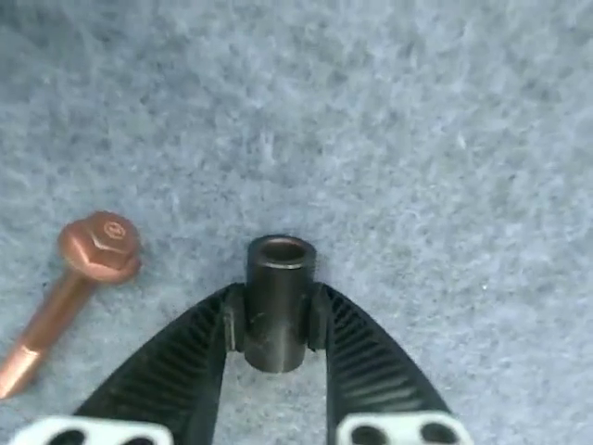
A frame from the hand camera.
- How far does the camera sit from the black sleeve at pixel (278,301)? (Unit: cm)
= 10.8
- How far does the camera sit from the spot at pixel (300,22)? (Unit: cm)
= 9.4
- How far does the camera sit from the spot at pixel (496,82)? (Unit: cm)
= 9.9
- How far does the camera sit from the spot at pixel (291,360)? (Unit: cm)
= 11.6
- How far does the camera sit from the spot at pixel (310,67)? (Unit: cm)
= 9.7
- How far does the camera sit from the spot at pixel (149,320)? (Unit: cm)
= 12.5
